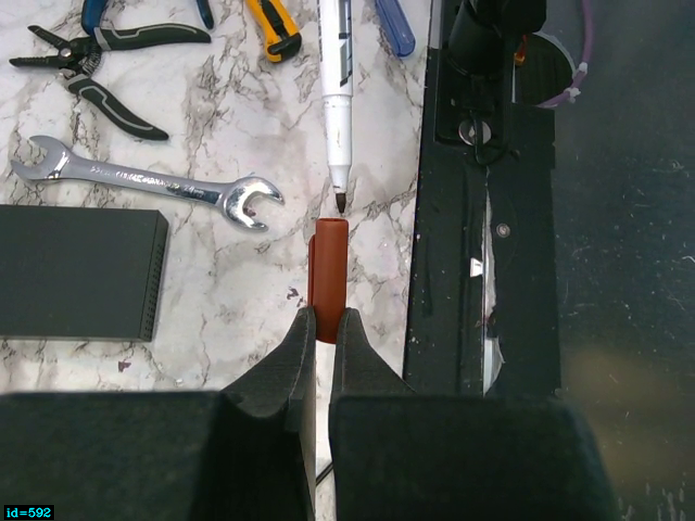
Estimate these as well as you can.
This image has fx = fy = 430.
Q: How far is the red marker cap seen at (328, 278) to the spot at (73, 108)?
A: 36.9 cm
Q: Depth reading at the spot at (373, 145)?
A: 38.8 cm
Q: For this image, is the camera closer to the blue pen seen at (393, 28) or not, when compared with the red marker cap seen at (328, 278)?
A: no
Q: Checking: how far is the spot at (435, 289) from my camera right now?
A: 35.1 cm
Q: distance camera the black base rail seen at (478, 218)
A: 37.3 cm
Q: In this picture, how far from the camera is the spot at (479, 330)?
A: 34.2 cm
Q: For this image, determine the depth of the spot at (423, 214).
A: 37.2 cm
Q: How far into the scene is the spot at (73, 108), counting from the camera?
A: 37.7 cm
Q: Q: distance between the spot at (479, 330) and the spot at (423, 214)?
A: 10.9 cm
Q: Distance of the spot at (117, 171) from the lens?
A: 35.4 cm
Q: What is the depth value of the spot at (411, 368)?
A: 33.0 cm
